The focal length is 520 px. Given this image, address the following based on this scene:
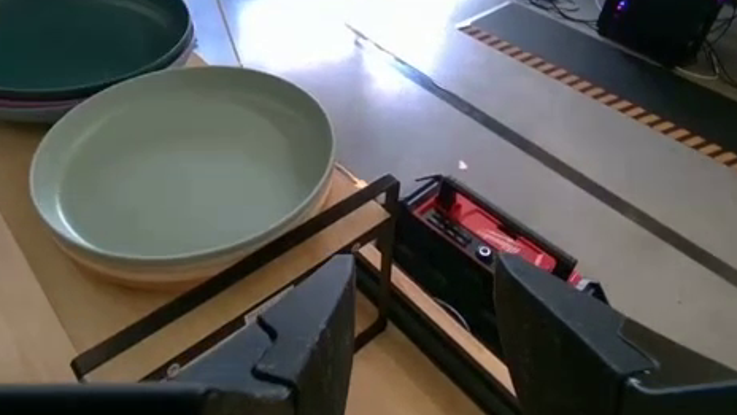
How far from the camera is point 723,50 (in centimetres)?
265.7

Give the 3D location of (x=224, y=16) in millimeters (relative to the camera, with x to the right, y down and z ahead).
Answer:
(-751, -998, 2660)

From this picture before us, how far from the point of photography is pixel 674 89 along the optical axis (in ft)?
7.769

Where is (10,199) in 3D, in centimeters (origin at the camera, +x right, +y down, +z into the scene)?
(-24.1, -0.6, 34.8)

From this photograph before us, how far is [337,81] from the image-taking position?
2288 millimetres

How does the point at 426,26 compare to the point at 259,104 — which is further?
the point at 426,26

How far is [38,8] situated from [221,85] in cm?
21.0

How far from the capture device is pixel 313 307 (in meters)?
0.079

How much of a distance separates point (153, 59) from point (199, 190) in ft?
0.589

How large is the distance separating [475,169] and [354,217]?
1633 millimetres

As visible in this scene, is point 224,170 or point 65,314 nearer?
point 65,314

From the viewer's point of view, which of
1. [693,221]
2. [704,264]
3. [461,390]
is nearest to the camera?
[461,390]

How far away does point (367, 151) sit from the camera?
1963 millimetres

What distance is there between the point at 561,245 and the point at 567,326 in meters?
1.720

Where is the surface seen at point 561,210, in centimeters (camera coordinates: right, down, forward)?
(67.7, 1.0, 179.0)

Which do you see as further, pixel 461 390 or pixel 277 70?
pixel 277 70

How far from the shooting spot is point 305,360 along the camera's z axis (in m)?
0.064

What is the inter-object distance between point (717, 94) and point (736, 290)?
47.97 inches

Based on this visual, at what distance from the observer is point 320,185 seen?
30.9 centimetres

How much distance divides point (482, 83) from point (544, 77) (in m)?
0.321

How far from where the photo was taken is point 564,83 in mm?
2357

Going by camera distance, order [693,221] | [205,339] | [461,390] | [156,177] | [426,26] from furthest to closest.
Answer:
1. [426,26]
2. [693,221]
3. [461,390]
4. [156,177]
5. [205,339]

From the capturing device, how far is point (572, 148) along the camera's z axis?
6.670ft
